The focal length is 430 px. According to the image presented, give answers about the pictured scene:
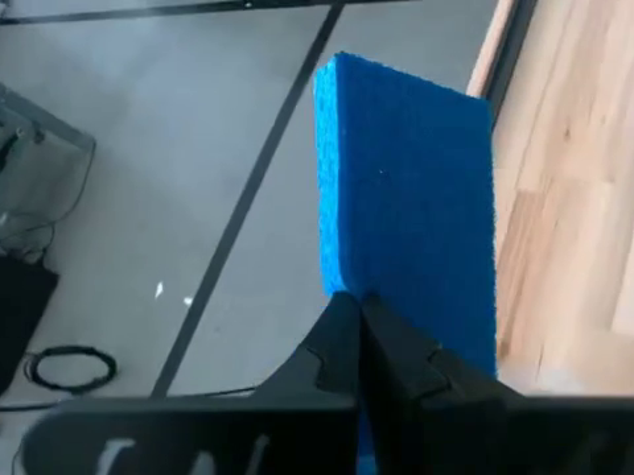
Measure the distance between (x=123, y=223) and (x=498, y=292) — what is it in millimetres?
1927

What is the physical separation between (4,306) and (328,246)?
2.267m

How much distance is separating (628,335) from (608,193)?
119 millimetres

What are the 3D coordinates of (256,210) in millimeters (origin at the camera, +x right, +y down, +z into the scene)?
(-233, -104, 1659)

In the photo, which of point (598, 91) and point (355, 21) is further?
point (355, 21)

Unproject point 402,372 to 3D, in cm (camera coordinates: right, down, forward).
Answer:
(1.3, 2.1, 6.6)

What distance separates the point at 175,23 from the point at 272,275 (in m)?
1.777

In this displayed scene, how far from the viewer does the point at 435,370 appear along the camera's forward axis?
0.066 meters

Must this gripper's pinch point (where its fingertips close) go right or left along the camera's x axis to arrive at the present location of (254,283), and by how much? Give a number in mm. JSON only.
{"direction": "left", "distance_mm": 236}

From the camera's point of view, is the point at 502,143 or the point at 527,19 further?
the point at 527,19

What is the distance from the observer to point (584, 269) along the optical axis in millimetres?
343

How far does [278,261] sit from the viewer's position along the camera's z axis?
4.999 ft

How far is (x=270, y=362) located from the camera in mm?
1390

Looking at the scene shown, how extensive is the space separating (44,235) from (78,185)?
1.016ft

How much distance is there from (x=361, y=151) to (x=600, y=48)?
425mm

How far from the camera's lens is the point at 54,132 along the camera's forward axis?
85.70 inches

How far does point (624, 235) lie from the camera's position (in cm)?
34.0

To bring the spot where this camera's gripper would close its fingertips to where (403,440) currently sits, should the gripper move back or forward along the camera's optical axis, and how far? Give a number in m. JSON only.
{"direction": "back", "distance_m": 0.044}

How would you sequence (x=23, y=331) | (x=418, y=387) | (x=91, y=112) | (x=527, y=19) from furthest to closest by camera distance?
(x=91, y=112)
(x=23, y=331)
(x=527, y=19)
(x=418, y=387)

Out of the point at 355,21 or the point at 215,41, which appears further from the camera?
the point at 215,41

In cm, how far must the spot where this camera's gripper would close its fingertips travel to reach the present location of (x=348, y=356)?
3.9

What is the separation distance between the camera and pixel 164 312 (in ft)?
5.476

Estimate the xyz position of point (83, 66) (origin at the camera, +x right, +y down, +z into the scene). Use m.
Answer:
(-1.489, -1.091, 2.727)

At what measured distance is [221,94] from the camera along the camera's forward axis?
202.3cm

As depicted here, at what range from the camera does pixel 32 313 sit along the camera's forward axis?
1.968m

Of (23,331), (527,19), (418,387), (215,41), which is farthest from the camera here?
(215,41)

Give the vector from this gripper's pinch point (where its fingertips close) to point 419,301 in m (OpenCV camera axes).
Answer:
(0.017, -0.003, 0.006)
